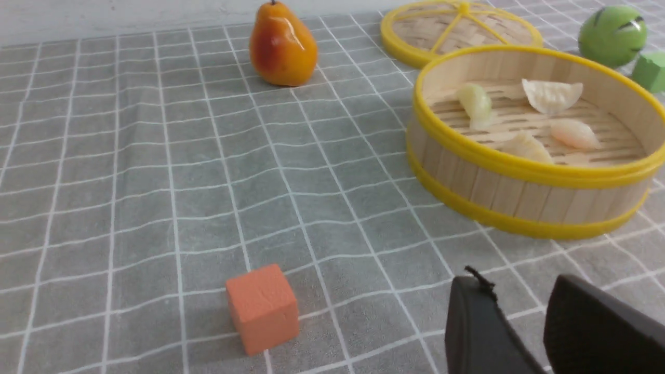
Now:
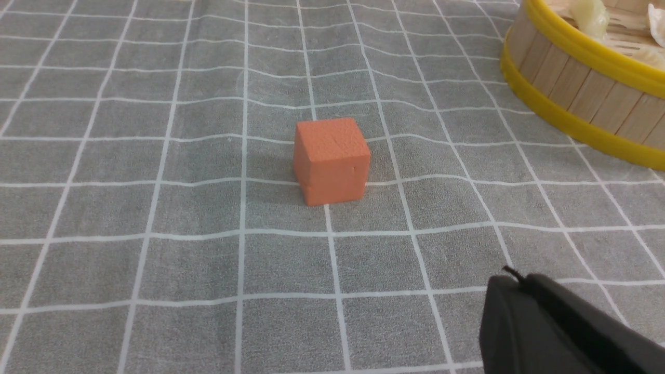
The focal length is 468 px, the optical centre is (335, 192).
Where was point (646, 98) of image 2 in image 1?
[529, 185]
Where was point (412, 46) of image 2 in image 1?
[327, 155]
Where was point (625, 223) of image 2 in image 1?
[535, 304]
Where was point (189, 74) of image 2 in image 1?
[121, 236]
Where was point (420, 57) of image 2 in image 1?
[335, 166]
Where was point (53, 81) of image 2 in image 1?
out of view
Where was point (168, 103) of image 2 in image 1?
[105, 272]
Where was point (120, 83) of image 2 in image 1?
[56, 261]
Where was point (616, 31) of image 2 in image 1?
[502, 106]
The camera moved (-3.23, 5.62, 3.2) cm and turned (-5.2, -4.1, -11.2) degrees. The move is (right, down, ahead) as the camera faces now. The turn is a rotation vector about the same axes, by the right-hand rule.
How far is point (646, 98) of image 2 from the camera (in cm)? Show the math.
Match in image 1: (529, 185)
Lens distortion: small
With the camera's turn undone = (529, 185) rotated by (5.2, 4.1, 11.2) degrees = (571, 184)
Shift in y = 184 - 98 = 86 px
Pixels from centre = 184 - 192 = -8 px
Depth = (focal length * move down - pixels from centre * move ahead) / shift = (468 * 5.62 - (-8) * 3.2) / 86 = (2630.16 - (-25.6)) / 86 = 2655.76 / 86 = 30.9 cm
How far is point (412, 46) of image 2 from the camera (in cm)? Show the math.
Match in image 1: (327, 155)
Lens distortion: small
With the camera's turn undone = (327, 155) rotated by (5.2, 4.1, 11.2) degrees = (372, 114)
Shift in y = 114 - 46 = 68 px
Pixels from centre = 114 - 192 = -78 px
Depth = (focal length * move down - pixels from centre * move ahead) / shift = (468 * 5.62 - (-78) * 3.2) / 68 = (2630.16 - (-249.6)) / 68 = 2879.76 / 68 = 42.3 cm
